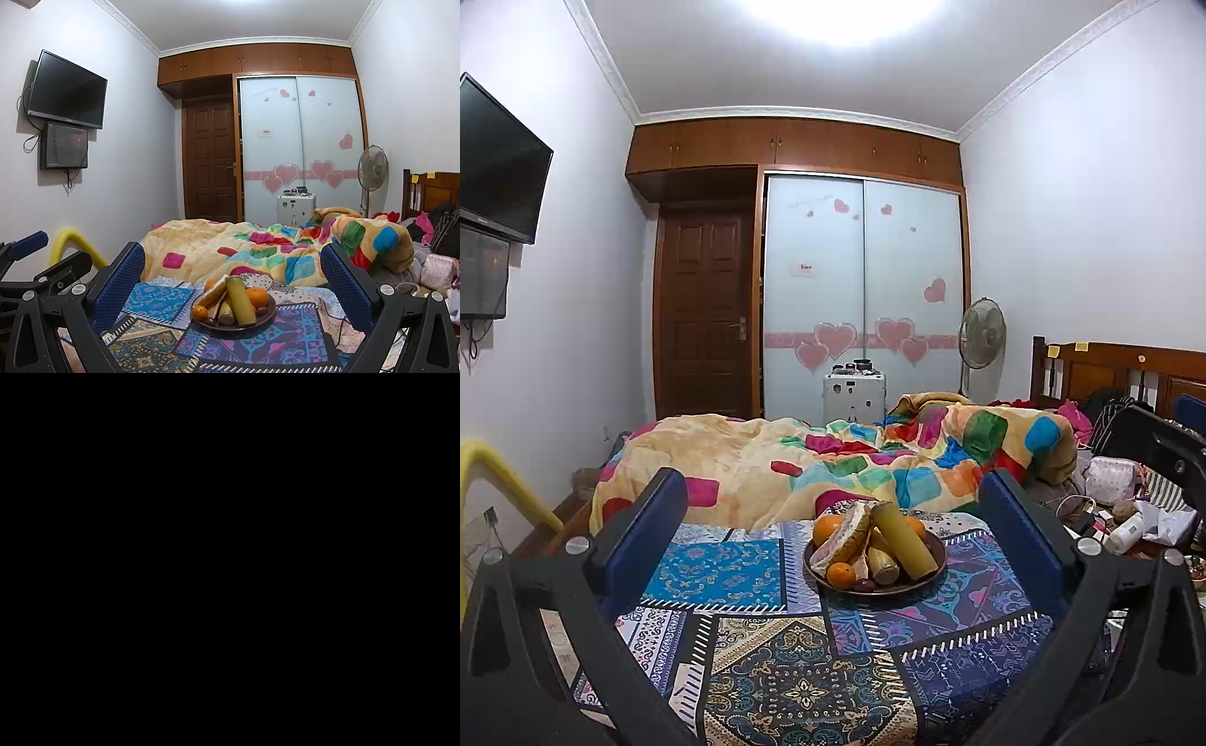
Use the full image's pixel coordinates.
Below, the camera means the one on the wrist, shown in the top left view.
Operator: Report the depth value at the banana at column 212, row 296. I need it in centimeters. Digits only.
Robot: 40.3
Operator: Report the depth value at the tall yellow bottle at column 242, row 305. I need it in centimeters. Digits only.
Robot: 36.9
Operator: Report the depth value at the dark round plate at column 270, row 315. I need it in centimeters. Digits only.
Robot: 37.4
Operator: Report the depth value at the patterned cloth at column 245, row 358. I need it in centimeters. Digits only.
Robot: 27.1
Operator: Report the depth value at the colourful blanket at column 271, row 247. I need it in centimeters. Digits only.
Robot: 94.3
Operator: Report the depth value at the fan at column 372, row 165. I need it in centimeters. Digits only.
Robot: 158.5
